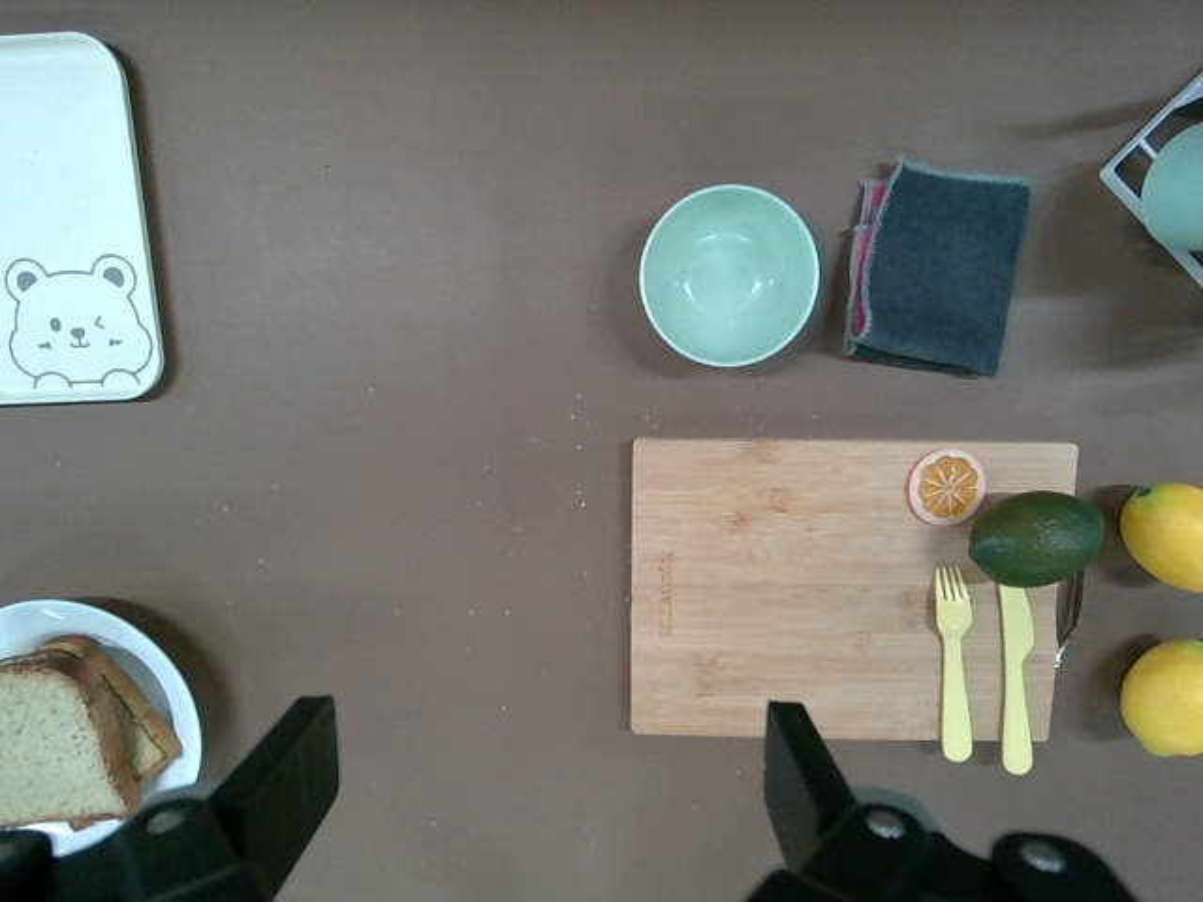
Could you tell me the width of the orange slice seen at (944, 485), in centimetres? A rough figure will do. 6
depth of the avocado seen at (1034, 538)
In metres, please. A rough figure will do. 0.49
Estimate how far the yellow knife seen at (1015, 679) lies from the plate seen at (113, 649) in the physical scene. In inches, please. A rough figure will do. 28
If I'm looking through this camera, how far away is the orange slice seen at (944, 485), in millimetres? 538
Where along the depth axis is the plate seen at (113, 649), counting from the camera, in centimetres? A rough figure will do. 58
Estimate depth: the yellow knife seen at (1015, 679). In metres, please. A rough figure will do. 0.56
